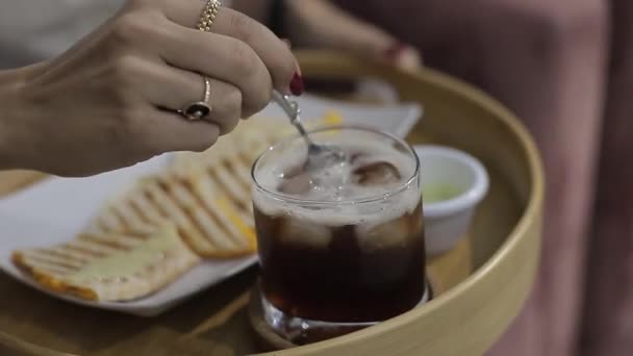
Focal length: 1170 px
- Work out how long the silver ring with black stone at (199, 105) is. I need it in cm.
- 2.0 cm
- I'd like the real length of the toasted bread slice at (110, 263), please. I need it in cm.
- 9.6 cm
- How broad is the dark iced drink at (340, 228), in cm?
- 8.0 cm
- How far does the camera sit from the toasted bread slice at (110, 263), in cm?
- 62.7 cm
- Give me the depth of the ice cube at (304, 233). I need it in cm.
- 55.6 cm
